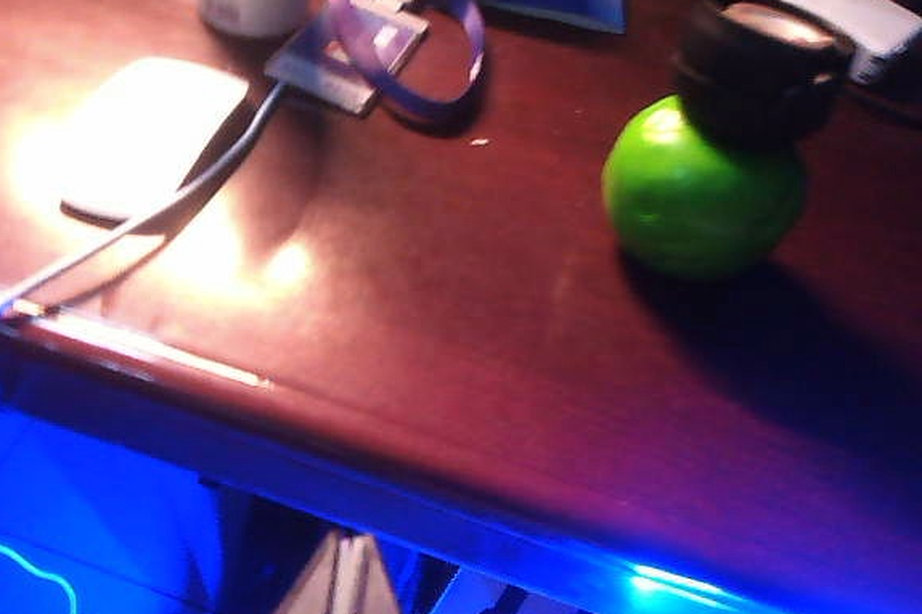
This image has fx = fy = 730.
If I wanted my jaws lined up with the rounded green apple, how far would I slide sideways? Answer: 11.8 centimetres to the right
Estimate the straight-line distance from the gripper tips to the purple lanyard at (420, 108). Answer: approximately 31.1 centimetres
Along the approach direction, how far is the rounded green apple past the fingertips? Answer: approximately 20.0 centimetres
